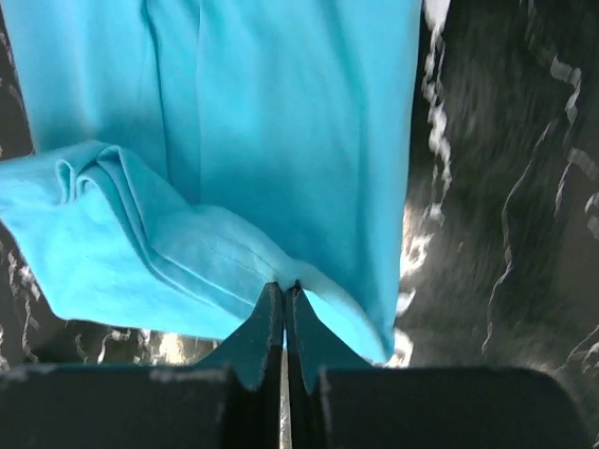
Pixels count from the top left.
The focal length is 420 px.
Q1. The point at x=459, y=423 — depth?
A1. around 31 mm

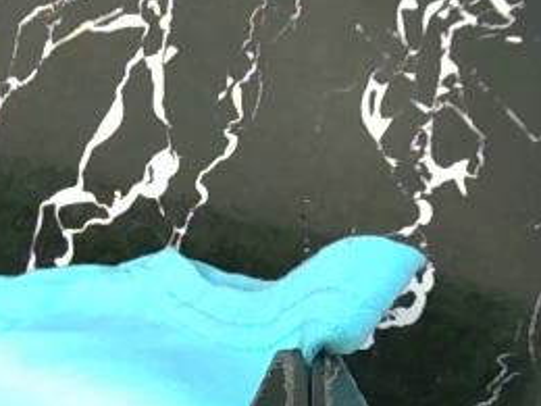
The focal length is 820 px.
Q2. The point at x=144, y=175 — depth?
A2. around 320 mm

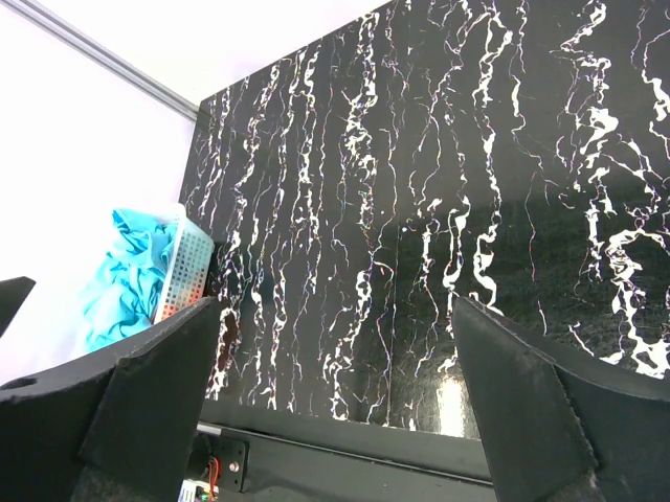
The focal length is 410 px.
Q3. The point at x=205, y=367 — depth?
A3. around 135 mm

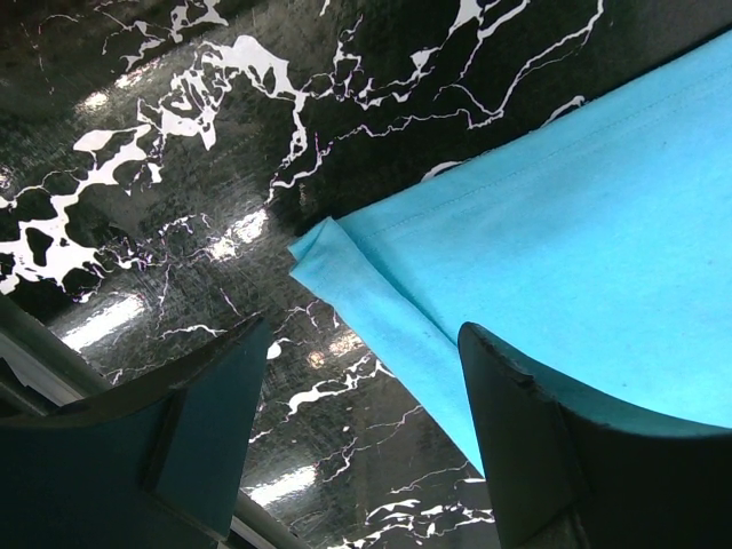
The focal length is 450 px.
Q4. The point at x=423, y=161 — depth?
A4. around 170 mm

